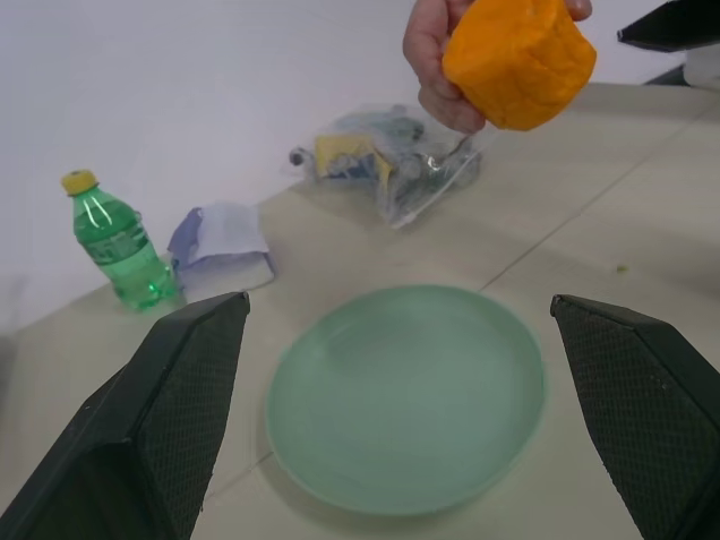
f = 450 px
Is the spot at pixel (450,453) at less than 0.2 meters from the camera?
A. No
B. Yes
A
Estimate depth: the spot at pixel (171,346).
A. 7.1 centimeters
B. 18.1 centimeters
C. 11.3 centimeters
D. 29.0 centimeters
A
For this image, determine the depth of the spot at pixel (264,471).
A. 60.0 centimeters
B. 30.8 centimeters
B
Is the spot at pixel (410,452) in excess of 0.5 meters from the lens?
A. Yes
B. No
B
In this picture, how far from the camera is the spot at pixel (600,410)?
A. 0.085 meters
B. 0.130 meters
A
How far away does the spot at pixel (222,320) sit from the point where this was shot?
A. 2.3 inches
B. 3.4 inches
B
